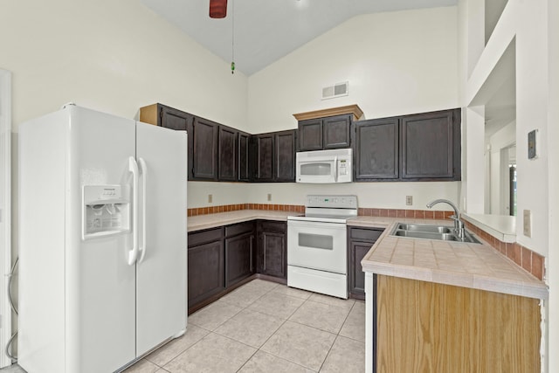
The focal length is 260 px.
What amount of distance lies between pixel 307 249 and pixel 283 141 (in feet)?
5.35

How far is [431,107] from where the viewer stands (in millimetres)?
3215

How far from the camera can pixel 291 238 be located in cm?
335

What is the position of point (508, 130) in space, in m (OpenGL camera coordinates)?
(3.84, 0.94, -4.28)

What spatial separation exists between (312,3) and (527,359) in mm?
3742

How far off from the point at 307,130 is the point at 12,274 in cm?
326

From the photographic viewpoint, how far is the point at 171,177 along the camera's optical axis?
2.13m

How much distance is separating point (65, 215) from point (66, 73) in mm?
1432

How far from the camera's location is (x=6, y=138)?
1.86m

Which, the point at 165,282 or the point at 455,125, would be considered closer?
the point at 165,282

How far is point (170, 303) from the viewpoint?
2.11m

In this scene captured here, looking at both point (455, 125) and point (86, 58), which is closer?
point (86, 58)

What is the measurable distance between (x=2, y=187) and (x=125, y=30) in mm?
1862

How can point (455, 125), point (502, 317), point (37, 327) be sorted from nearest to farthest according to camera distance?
point (502, 317), point (37, 327), point (455, 125)

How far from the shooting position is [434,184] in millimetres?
3213

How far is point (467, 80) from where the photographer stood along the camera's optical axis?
96.7 inches

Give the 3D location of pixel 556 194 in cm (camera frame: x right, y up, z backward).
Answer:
(105, -3, -96)

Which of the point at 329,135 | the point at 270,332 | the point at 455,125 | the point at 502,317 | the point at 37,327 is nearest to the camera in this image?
the point at 502,317

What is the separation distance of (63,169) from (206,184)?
6.92 feet

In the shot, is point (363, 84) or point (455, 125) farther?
point (363, 84)

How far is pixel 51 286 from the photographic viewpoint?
161 centimetres

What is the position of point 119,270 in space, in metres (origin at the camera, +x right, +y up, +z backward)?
(-1.09, -0.57, -1.73)

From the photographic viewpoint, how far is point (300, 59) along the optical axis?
409 centimetres
